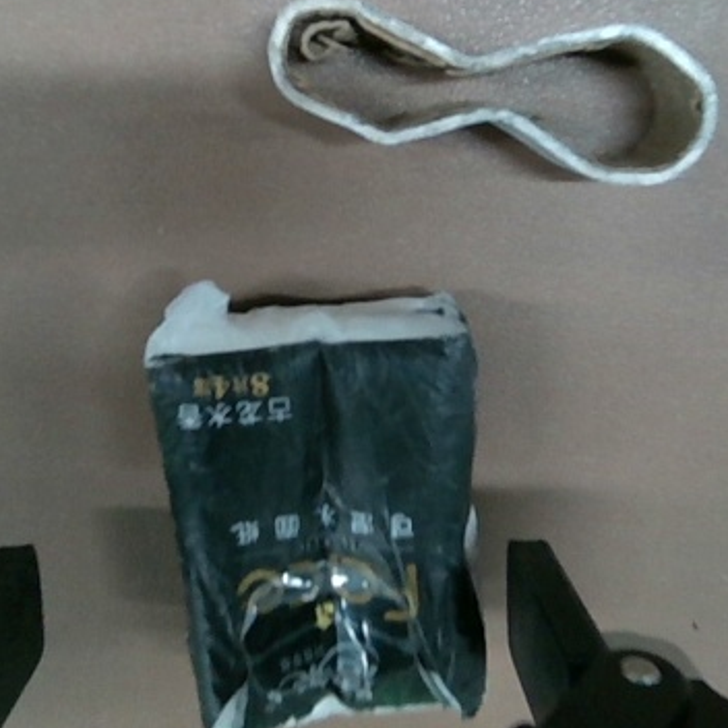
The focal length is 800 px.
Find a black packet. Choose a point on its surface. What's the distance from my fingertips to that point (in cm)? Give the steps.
Where the fingertips would meet: pixel (274, 559), depth ≈ 16.4 cm
Black packet: pixel (315, 425), depth ≈ 12.5 cm
Forward = object depth − fingertip depth = 12.5 − 16.4 = -3.9 cm
Right of the fingertips ≈ 0.9 cm
Down from the fingertips ≈ -3.5 cm
Total distance = √(forward² + right² + down²) = √((-3.9)² + 0.9² + (-3.5)²) = 5.3 cm
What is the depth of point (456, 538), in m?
0.13
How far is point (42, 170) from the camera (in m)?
0.14
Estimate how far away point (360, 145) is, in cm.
14.3
